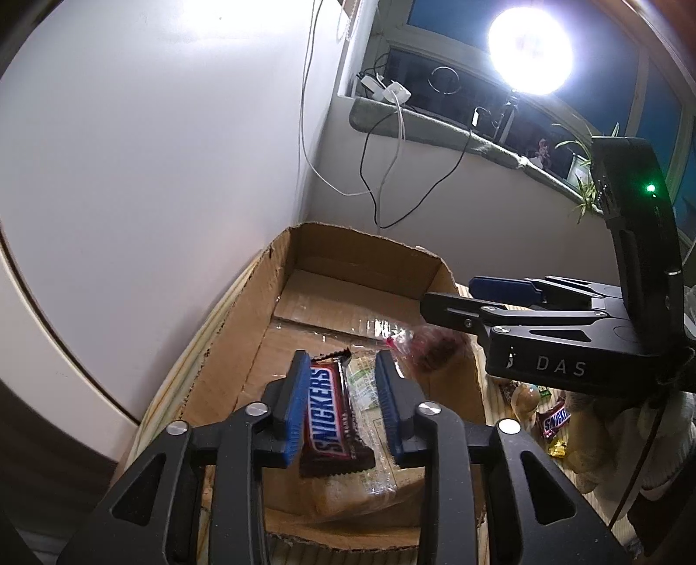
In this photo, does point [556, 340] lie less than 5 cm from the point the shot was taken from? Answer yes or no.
No.
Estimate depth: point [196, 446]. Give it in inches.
I'd estimate 2.3 in.
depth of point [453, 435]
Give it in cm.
Close to 6.3 cm.
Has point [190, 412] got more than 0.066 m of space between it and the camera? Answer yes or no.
Yes.
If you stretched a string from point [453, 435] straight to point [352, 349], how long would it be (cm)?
I get 17.4 cm.
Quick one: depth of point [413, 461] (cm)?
Roughly 6.5 cm.
